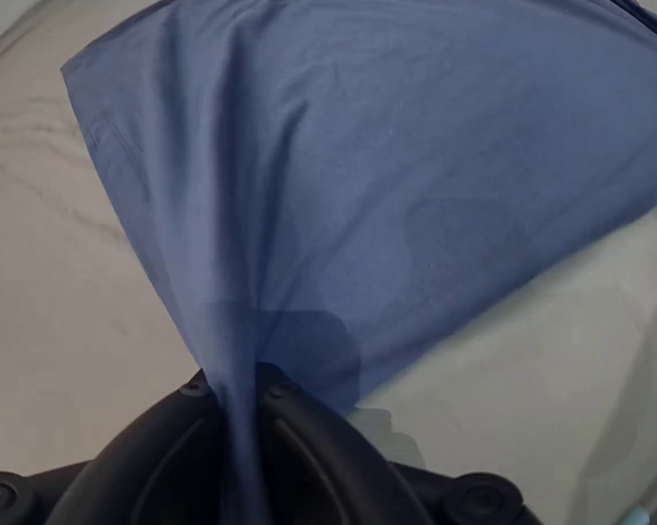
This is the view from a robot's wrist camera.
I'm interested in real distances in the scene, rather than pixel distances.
The spot at (441, 102) and the spot at (84, 356) sit about 9.3 in from each other.
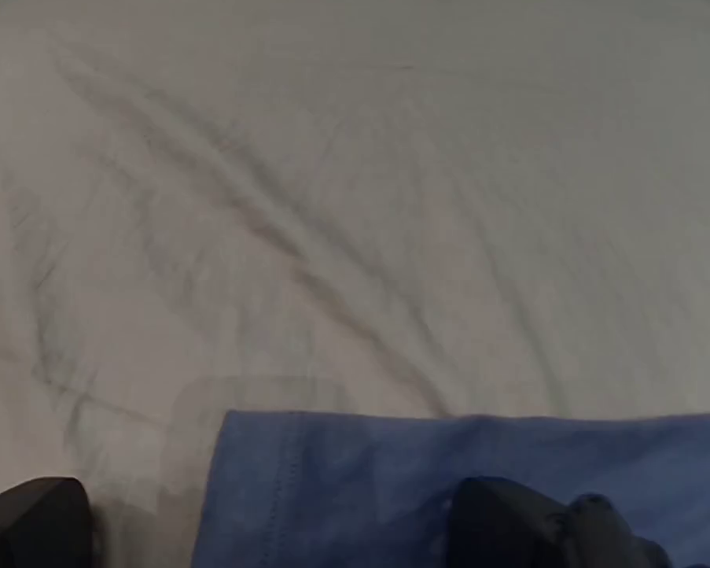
The spot at (186, 45) and the spot at (617, 163) sit about 11.0 in from each other.
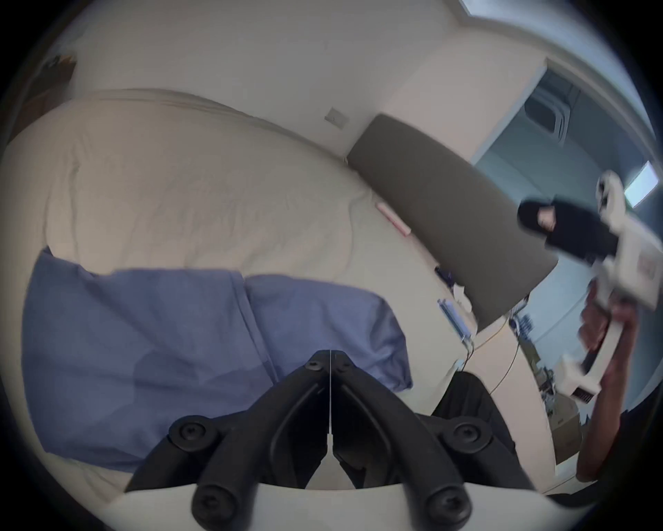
The spot at (303, 124) and the spot at (214, 116) sit about 31.2 in from each other.
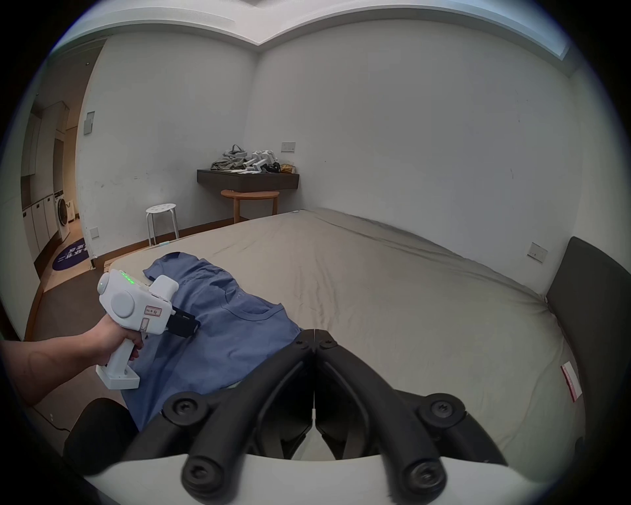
The spot at (321, 138) and the spot at (303, 189) sit about 19.1 in from each other.
